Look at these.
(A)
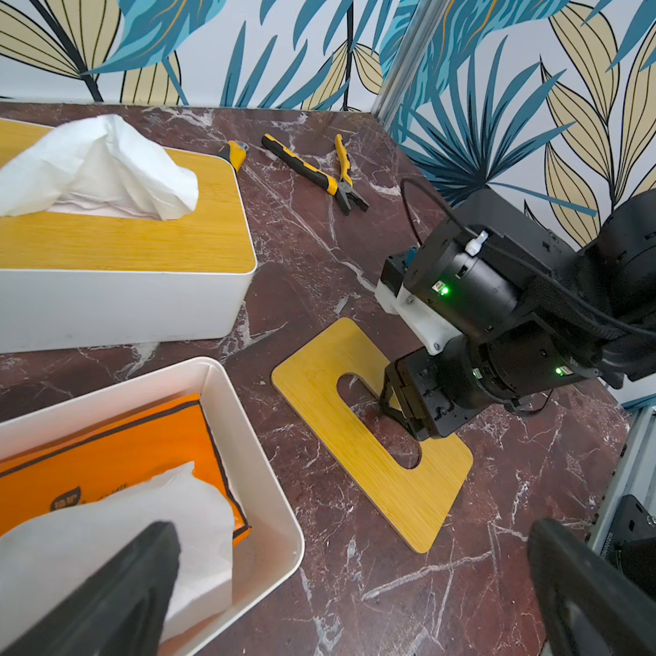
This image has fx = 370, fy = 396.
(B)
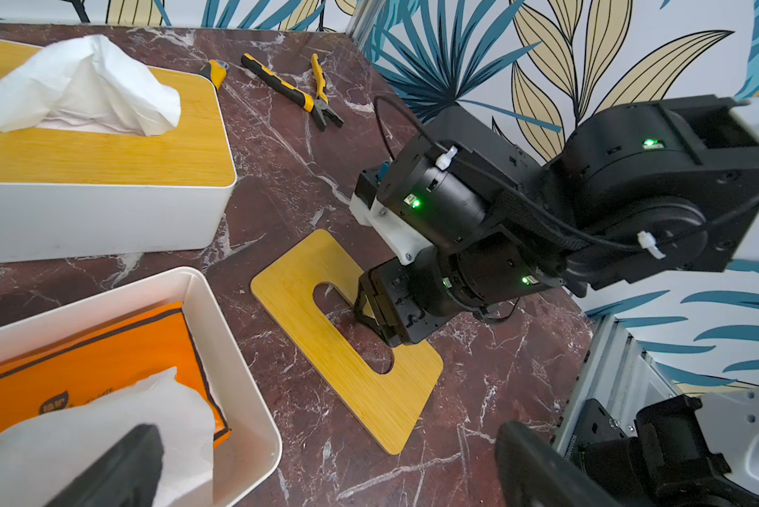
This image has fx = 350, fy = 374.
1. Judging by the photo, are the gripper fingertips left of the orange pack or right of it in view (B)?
right
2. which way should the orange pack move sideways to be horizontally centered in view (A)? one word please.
right
